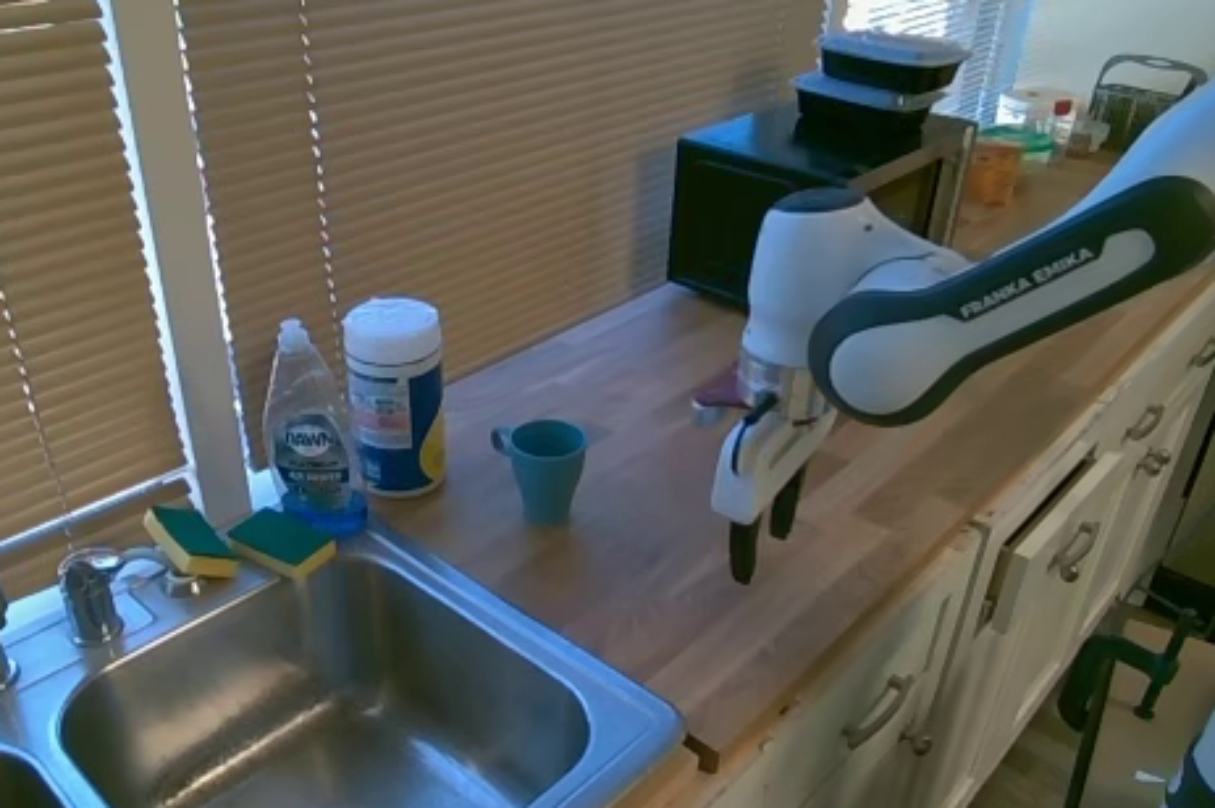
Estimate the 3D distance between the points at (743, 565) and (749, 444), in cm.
15.2
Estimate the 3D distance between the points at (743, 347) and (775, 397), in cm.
5.0
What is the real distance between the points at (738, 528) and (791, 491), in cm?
9.9
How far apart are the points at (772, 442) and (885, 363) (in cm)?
15.7
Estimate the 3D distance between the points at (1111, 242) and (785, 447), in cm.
31.4
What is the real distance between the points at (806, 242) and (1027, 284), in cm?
17.2
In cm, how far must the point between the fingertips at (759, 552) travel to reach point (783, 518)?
4.4
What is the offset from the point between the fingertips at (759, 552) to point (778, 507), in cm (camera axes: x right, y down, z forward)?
2.2, -4.1, 1.6
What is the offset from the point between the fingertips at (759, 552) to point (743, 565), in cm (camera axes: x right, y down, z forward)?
-2.6, 0.6, -4.5
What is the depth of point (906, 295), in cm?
71.4
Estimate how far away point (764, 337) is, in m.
0.85
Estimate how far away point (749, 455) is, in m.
0.85
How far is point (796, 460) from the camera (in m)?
0.93
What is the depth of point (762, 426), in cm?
86.2
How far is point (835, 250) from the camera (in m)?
0.80
